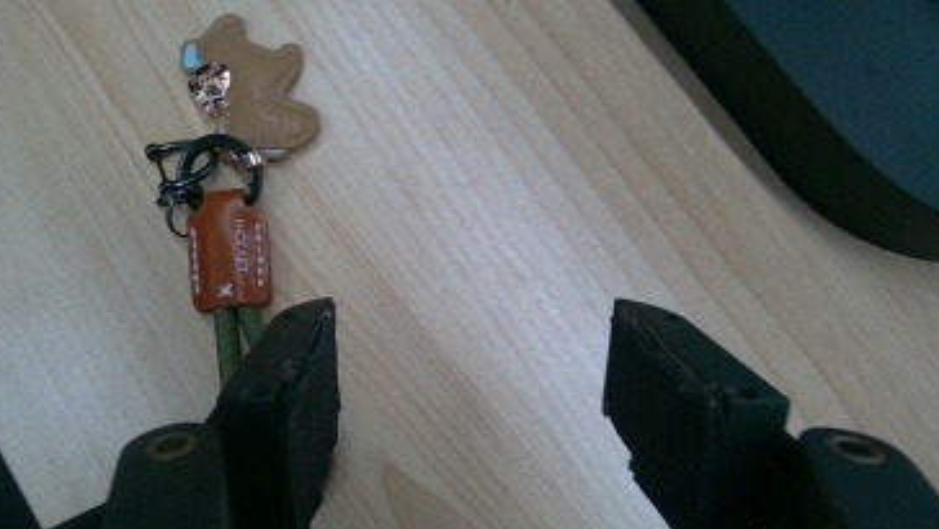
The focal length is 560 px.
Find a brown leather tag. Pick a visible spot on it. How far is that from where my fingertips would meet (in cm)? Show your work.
Where the fingertips would meet: at (469, 341), depth ≈ 11.2 cm
Brown leather tag: at (225, 225), depth ≈ 17.7 cm
Forward = object depth - fingertip depth = 17.7 - 11.2 = 6.5 cm
Right of the fingertips ≈ -7.2 cm
Down from the fingertips ≈ -3.3 cm
Distance = √(forward² + right² + down²) = √(6.5² + (-7.2)² + (-3.3)²) = 10.2 cm
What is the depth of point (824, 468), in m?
0.06
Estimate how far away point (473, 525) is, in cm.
17.6
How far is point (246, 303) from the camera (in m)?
0.17
